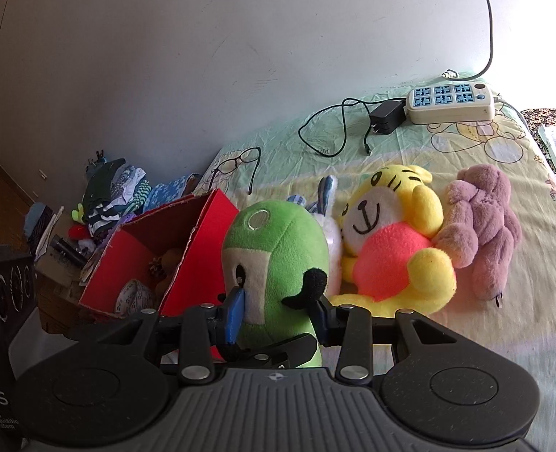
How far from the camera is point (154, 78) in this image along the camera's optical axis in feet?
2.191

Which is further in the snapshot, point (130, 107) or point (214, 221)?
point (130, 107)

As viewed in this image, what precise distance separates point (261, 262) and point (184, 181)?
2.504 feet

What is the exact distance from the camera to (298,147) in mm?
573

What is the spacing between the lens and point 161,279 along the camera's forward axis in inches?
19.15

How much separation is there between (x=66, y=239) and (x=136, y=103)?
2.594 feet

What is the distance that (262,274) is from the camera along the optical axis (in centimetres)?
14.0

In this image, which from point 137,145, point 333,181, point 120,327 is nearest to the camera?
point 120,327

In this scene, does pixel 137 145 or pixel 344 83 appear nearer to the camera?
pixel 344 83

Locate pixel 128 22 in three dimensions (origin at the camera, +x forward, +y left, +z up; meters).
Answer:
(0.510, 0.423, 0.576)

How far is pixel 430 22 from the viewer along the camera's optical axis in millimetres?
382

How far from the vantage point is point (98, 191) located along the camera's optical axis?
0.798 meters

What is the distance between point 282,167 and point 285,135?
13.9cm

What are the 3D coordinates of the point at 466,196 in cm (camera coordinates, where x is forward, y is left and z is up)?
(21.8, -18.6, 3.0)

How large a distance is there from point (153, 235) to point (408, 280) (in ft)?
1.477

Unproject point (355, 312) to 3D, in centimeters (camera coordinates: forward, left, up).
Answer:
(9.3, -2.8, -3.2)

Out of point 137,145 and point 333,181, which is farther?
point 137,145

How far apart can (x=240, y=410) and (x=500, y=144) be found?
451mm

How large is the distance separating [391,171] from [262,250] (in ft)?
0.604

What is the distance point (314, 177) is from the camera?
1.541 ft

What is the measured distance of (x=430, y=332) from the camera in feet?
0.237

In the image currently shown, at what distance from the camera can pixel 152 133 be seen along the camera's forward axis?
85.2 cm

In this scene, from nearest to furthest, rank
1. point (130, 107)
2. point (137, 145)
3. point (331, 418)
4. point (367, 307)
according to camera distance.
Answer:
point (331, 418), point (367, 307), point (130, 107), point (137, 145)
